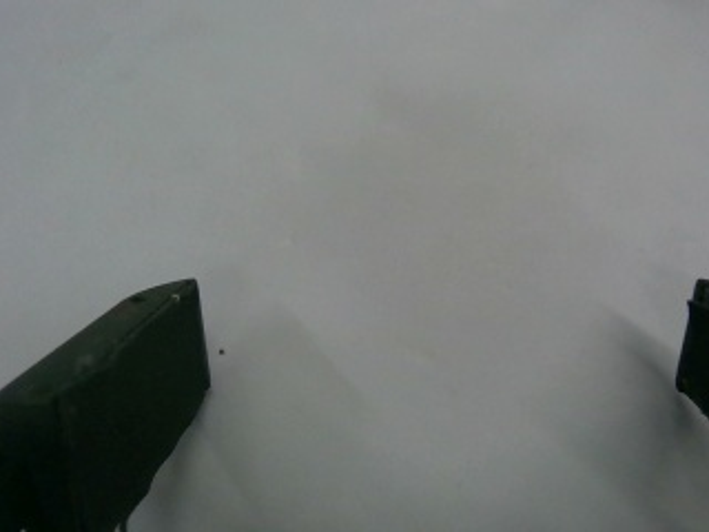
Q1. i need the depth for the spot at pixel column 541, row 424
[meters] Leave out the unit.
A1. 0.092

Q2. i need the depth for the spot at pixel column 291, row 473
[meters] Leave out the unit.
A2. 0.092

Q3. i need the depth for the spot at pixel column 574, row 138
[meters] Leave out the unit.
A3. 0.122

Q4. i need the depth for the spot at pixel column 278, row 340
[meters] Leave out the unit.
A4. 0.104

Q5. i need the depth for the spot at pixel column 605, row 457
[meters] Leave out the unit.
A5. 0.089

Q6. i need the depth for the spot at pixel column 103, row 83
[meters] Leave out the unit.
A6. 0.140

